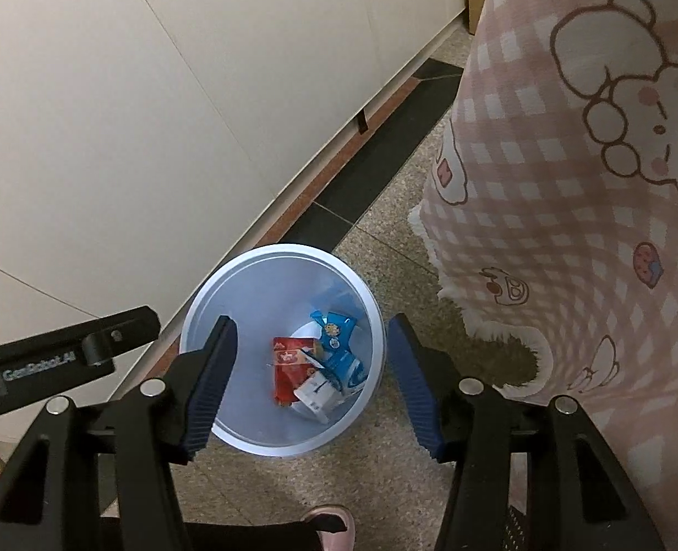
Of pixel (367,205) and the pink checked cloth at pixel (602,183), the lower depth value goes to the pink checked cloth at pixel (602,183).
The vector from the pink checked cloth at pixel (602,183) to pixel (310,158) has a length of 0.619 meters.
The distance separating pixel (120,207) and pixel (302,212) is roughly 0.408 meters.
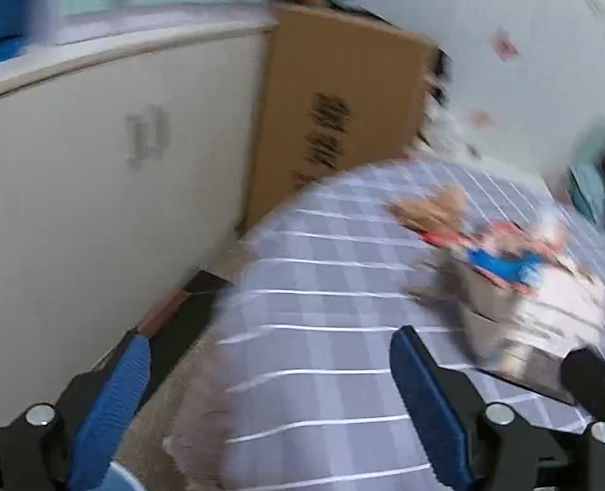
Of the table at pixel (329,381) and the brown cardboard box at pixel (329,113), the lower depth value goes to the table.
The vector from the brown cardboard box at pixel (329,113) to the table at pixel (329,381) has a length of 0.956 meters.
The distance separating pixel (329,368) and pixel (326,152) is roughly 0.969 meters.
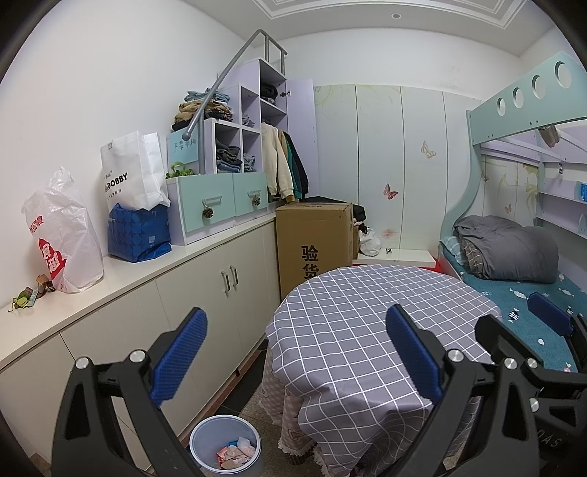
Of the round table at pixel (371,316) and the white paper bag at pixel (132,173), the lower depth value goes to the round table.
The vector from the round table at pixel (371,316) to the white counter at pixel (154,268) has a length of 0.665 meters.
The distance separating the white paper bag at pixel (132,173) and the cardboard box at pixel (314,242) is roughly 1.033 meters.
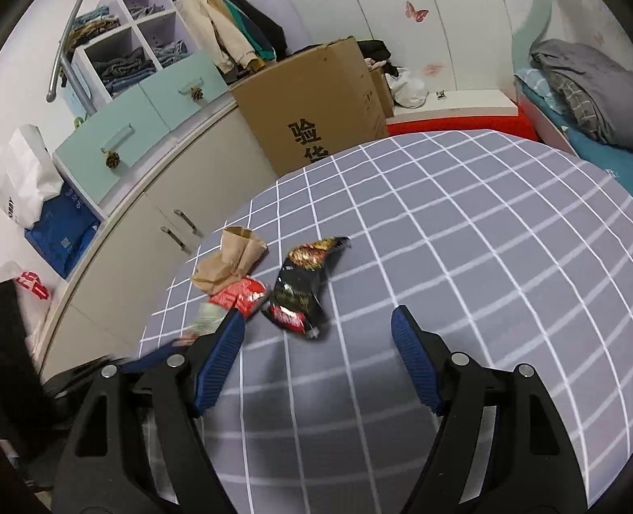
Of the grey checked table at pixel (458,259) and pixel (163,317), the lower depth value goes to the grey checked table at pixel (458,259).
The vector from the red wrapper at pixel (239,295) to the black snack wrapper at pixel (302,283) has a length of 0.058 meters.
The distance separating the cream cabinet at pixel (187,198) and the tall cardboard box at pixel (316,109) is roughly 0.519 meters.
